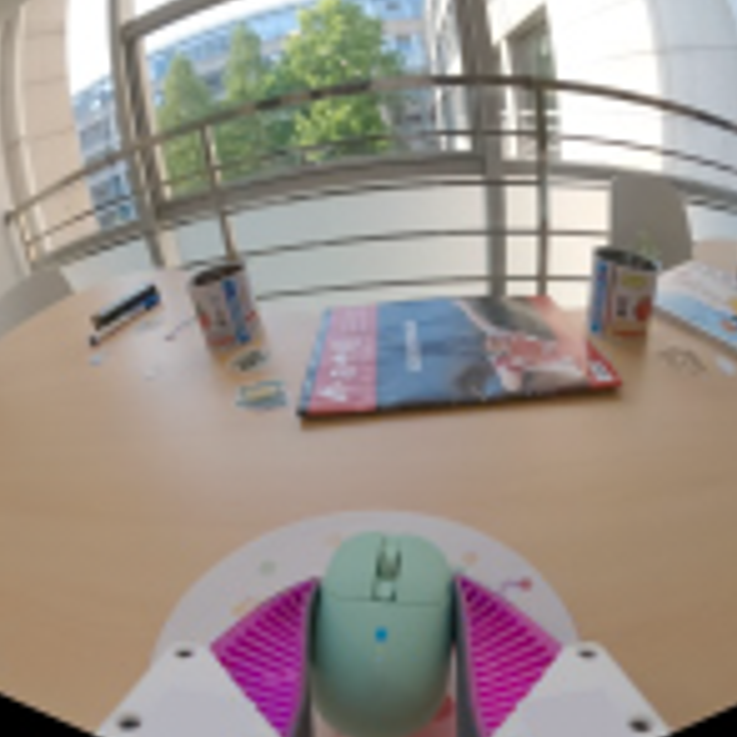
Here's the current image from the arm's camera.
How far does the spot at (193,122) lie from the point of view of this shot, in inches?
60.1 inches
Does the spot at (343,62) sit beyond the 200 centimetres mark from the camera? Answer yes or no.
no
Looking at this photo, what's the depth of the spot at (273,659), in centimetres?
9.0 centimetres
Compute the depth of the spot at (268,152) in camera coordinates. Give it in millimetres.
1627 millimetres
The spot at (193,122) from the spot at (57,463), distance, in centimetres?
168.9 centimetres
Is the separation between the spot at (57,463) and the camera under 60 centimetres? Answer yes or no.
yes
